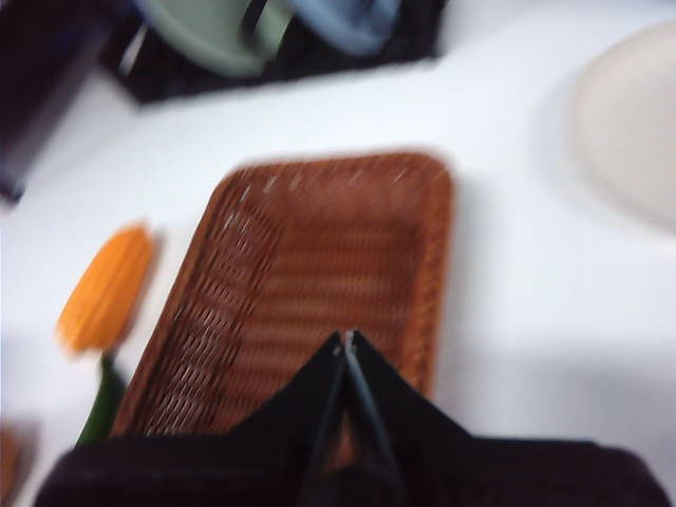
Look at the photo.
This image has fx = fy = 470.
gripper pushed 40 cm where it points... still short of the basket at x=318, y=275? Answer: Nope
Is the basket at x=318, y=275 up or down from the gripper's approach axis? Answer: Down
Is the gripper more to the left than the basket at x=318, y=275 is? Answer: Nope
